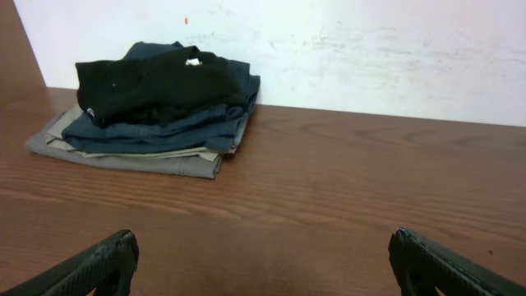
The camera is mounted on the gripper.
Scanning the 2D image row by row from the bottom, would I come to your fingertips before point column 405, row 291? No.
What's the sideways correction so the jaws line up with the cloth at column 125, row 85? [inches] Roughly 8.0 inches to the left for the cloth at column 125, row 85.
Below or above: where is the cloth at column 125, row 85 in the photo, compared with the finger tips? In the photo, the cloth at column 125, row 85 is above the finger tips.
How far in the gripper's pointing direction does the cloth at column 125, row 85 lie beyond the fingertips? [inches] Approximately 12.4 inches.
